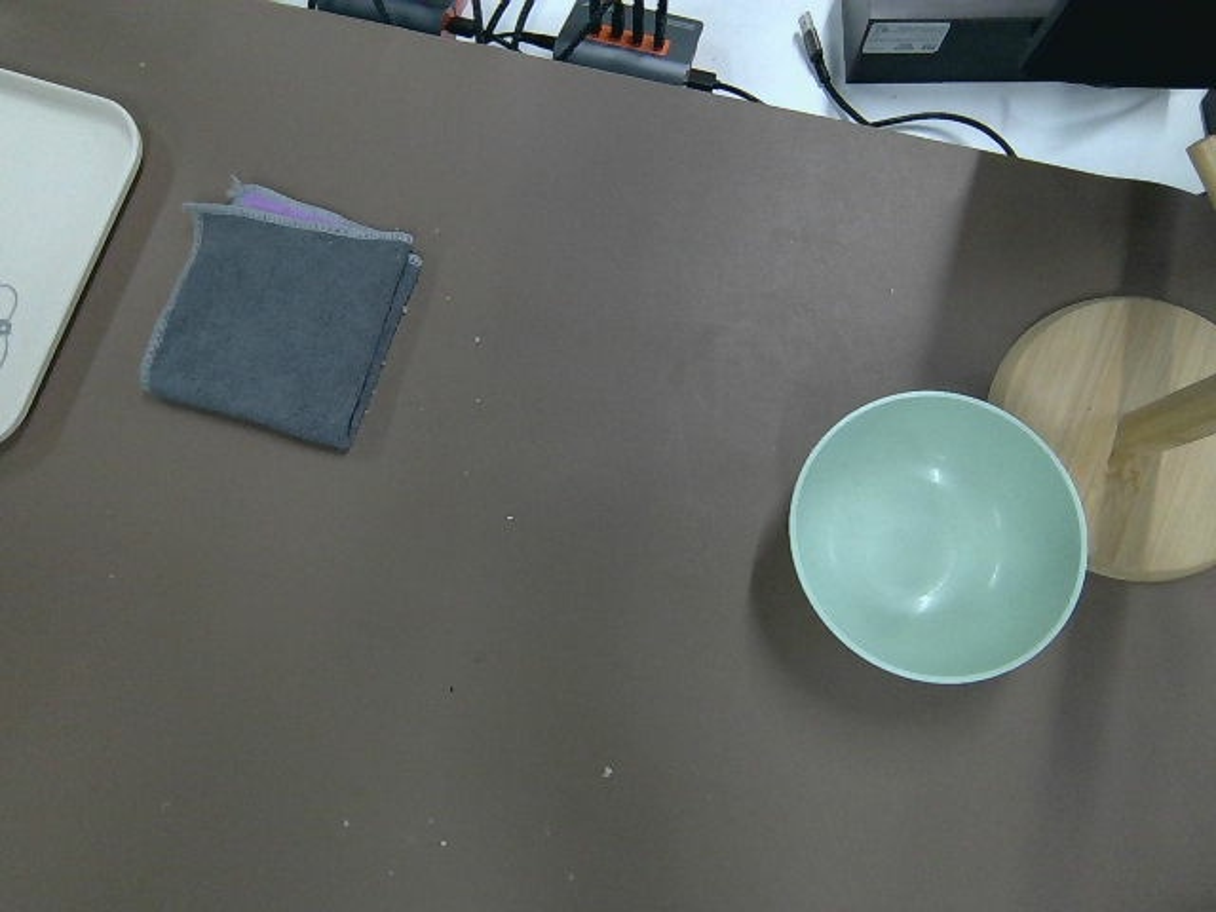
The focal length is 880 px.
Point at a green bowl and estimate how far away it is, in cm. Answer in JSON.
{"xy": [939, 517], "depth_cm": 44.3}
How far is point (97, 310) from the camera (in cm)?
50.0
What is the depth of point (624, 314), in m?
0.487
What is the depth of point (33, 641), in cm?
46.3
